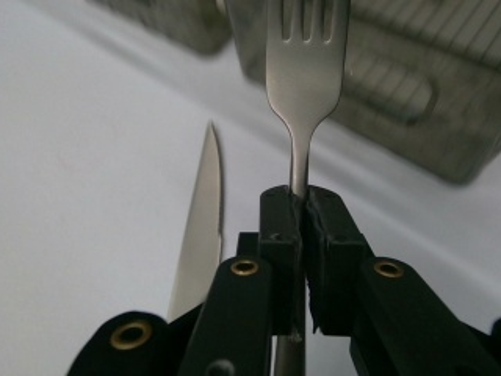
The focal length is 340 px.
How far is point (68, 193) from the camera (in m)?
0.202
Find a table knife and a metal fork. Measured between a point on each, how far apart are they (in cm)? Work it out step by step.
Table knife: at (201, 227), depth ≈ 17.9 cm
Metal fork: at (306, 71), depth ≈ 9.8 cm
Gap in the image plane ≈ 7.1 cm
Depth gap = 17.9 - 9.8 = 8.1 cm
Straight-line distance = sqrt(gap in the image plane^2 + depth gap^2) = sqrt(7.1^2 + 8.1^2) = 10.8 cm
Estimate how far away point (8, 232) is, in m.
0.196
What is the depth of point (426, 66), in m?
0.127
